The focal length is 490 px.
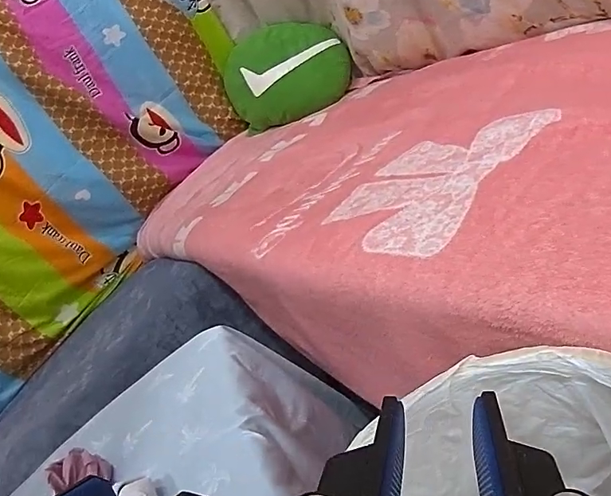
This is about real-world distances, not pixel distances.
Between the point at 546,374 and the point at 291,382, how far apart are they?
366mm

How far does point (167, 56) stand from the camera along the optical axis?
3.983 ft

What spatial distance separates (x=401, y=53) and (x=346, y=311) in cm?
84.2

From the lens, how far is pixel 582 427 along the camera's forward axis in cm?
28.8

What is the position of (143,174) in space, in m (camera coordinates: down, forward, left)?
(-0.188, 1.206, 0.418)

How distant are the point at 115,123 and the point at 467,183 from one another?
0.96 metres

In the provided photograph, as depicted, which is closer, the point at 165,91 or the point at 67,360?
the point at 67,360

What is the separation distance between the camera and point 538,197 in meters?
0.39

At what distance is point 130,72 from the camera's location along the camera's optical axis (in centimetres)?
115.6

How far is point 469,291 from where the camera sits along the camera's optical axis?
34.5 centimetres

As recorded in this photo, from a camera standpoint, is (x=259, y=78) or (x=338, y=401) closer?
(x=338, y=401)

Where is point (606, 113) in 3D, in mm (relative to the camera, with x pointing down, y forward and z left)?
(-150, 431, -302)

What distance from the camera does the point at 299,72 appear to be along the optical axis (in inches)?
48.60

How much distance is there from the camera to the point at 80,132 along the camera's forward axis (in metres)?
1.09

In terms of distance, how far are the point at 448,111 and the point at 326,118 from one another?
0.41 metres

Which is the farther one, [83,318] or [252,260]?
[83,318]

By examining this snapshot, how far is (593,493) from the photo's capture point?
319mm
